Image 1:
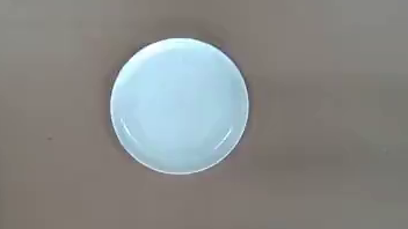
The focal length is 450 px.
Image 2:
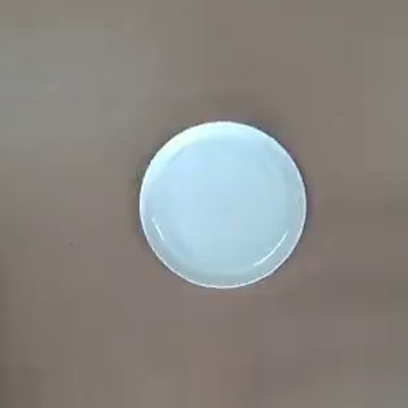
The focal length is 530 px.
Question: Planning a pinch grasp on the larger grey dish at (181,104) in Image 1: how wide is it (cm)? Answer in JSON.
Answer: {"estimate_cm": 18.6}

